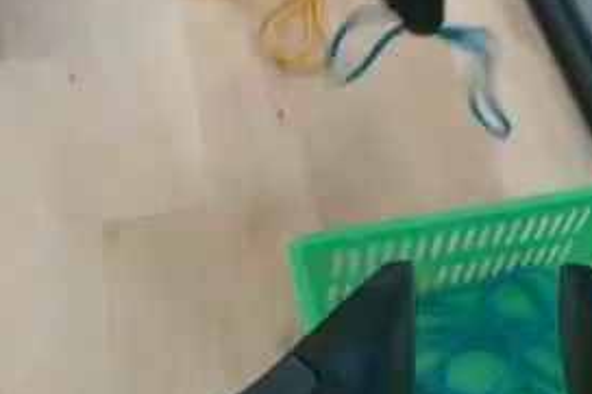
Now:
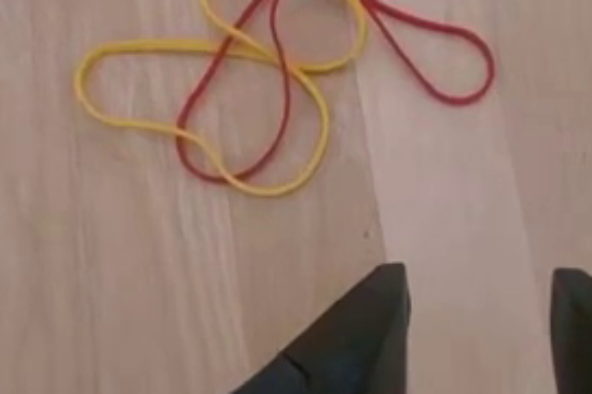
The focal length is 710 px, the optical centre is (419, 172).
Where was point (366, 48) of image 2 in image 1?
out of view
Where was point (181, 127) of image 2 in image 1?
out of view
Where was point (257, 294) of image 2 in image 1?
out of view
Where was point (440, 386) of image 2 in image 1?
out of view
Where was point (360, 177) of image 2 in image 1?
out of view
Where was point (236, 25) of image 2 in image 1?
out of view
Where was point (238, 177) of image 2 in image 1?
out of view
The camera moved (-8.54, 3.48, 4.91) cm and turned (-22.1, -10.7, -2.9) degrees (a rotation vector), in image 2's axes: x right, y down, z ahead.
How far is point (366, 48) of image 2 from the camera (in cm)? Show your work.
In image 1: out of view, so can't triangulate
Depth by eye ≈ 24.2 cm
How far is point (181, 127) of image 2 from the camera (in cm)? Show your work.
In image 1: out of view, so can't triangulate
Depth by eye ≈ 23.3 cm
